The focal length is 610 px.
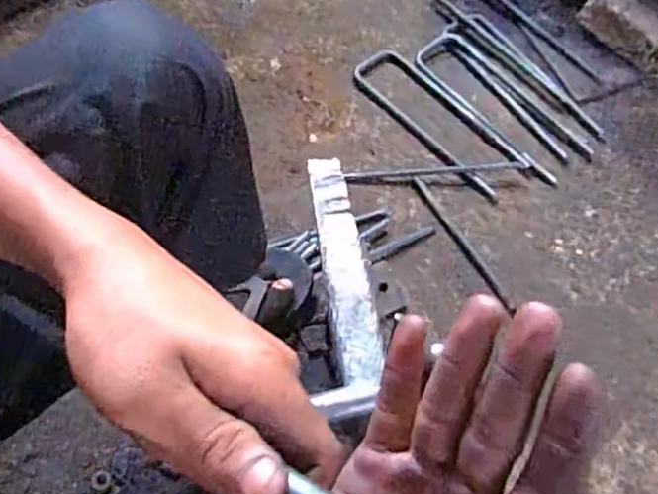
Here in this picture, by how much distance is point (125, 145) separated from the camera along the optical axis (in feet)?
1.124

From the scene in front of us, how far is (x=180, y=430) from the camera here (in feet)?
0.688

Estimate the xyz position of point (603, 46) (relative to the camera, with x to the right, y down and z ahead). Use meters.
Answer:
(0.532, -0.390, 1.182)

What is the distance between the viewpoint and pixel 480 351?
8.21 inches

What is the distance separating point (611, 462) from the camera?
2.842ft

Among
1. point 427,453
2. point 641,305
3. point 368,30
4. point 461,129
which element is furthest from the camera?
point 368,30

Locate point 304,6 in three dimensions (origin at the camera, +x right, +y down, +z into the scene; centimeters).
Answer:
(-5.1, -49.8, 126.3)

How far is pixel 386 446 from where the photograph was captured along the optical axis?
24.5 centimetres

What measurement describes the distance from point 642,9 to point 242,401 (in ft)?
4.105

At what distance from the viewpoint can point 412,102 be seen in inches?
45.10

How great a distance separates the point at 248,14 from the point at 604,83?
71.3 cm

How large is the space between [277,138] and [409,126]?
24.3cm

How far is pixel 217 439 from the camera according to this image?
0.210 meters

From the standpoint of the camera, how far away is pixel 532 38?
122.8 centimetres

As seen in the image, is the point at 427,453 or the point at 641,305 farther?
the point at 641,305

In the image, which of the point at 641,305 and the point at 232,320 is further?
the point at 641,305

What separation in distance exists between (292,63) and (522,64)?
1.495 feet

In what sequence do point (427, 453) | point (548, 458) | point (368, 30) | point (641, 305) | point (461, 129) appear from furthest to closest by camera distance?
point (368, 30) > point (461, 129) > point (641, 305) > point (427, 453) > point (548, 458)

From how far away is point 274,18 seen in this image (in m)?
1.233

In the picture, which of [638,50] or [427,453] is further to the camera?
[638,50]

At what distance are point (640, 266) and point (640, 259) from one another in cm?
1.3

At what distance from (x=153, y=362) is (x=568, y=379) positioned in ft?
0.457

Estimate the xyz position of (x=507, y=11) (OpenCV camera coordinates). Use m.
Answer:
(0.365, -0.482, 1.248)
